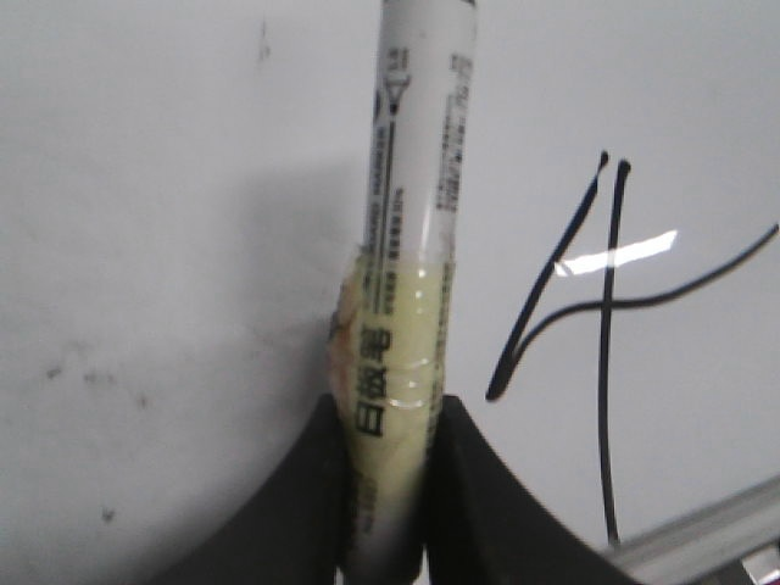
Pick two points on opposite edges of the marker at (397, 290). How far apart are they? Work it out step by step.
Physical span ≈ 1.8 cm
Opposite edges: (343, 285), (450, 295)
Span in pixels = √((450 - 343)² + (295 - 285)²) = 107 px
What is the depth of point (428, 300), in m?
0.093
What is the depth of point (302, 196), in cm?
15.0
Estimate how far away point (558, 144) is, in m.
0.177
